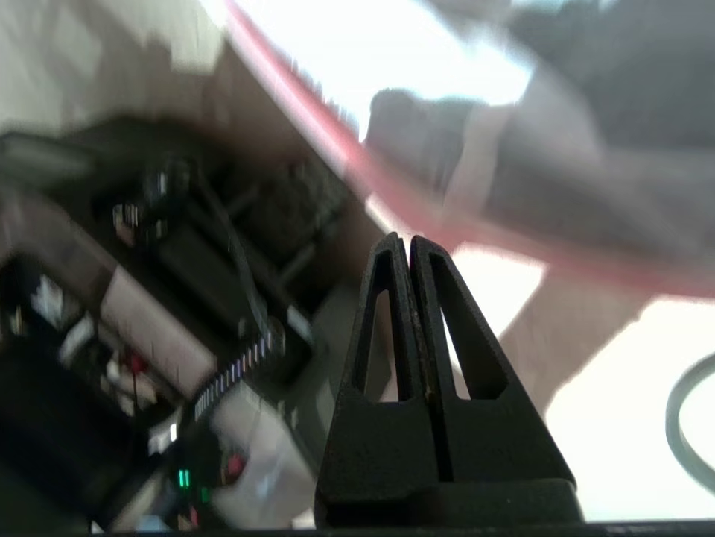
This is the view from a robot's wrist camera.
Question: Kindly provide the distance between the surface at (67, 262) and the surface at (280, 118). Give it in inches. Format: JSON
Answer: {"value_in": 10.0}

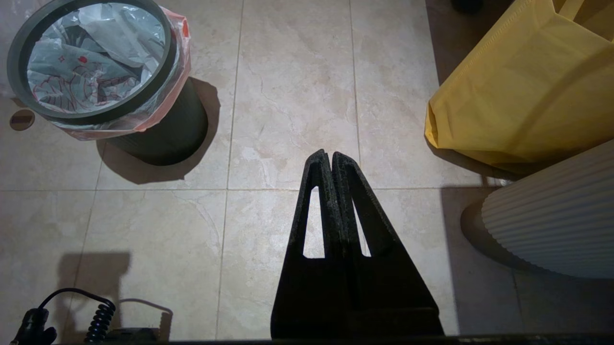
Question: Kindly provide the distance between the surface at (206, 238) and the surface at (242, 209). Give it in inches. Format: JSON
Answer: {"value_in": 3.9}

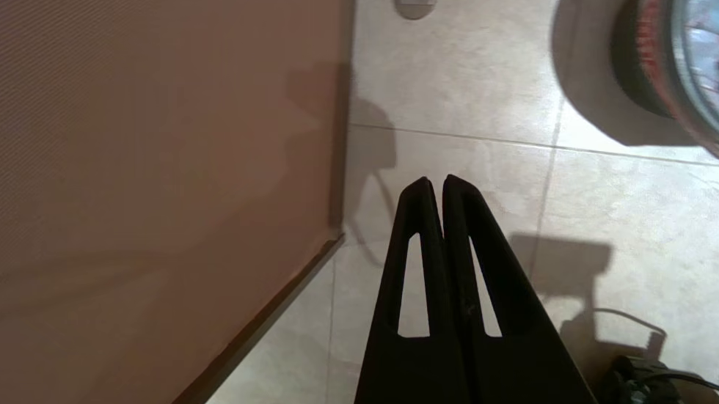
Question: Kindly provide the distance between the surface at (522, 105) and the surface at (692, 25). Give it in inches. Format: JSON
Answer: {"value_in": 11.3}

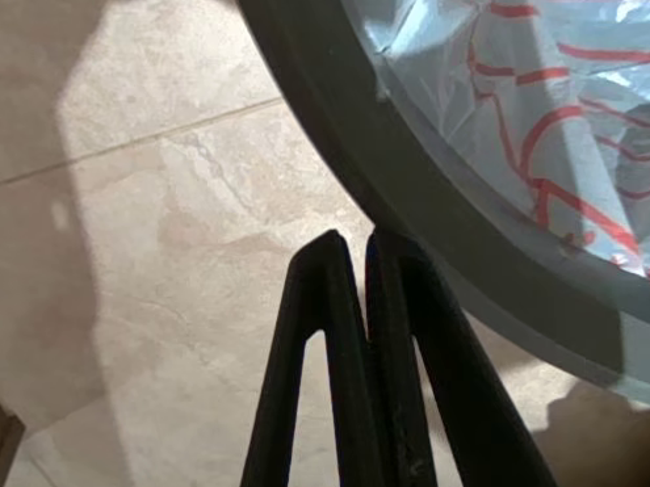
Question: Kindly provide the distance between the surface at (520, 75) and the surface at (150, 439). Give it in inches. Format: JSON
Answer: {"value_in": 18.7}

